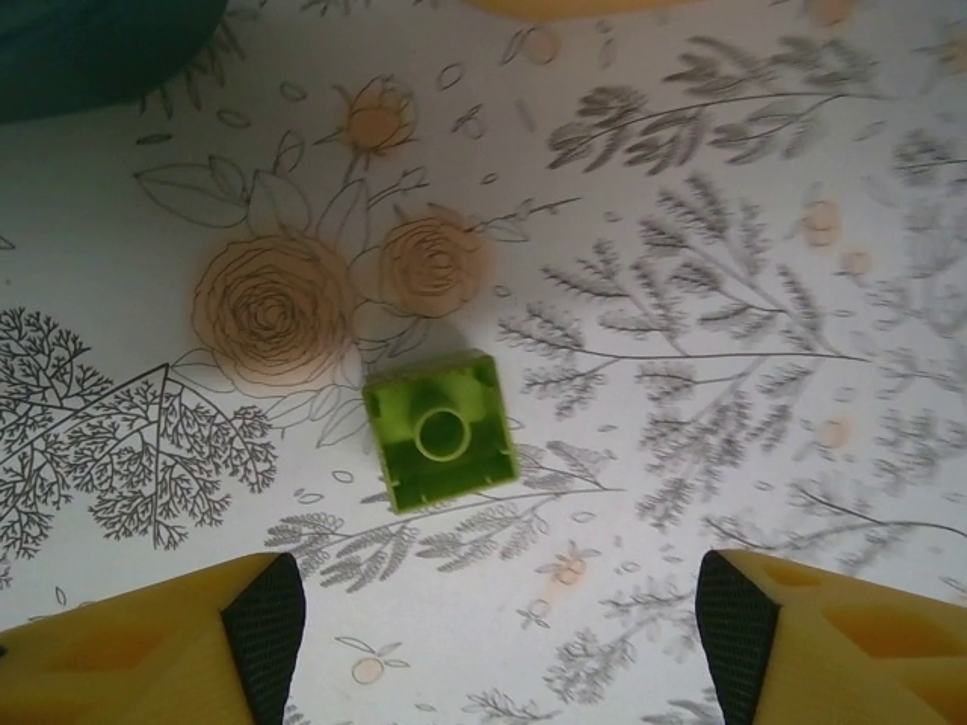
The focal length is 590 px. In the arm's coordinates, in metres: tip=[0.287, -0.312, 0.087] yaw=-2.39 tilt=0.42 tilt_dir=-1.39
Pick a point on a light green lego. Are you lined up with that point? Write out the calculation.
Light green lego: at (438, 431)
Spot straight below the gripper: (450, 487)
Offset right in the picture: about -0.003 m
Offset up in the picture: about 0.013 m
Picture right, in the arm's axes = (cos(yaw), sin(yaw)) = (cos(-2.39), sin(-2.39)) = (-0.731, -0.683)
Picture up, in the arm's axes = (-sin(yaw), cos(yaw)) = (0.683, -0.731)
Move = offset right * picture right + offset up * picture up = -0.003 * (-0.731, -0.683) + 0.013 * (0.683, -0.731) = (0.011, -0.007) m
New position = tip + move = (0.287, -0.312) + (0.011, -0.007) = (0.298, -0.319) m
Distance to move = sqrt(0.011^2 + (-0.007)^2) = 0.013 m
Lined up (within 0.02 m)? 0.013 < 0.02, so yes
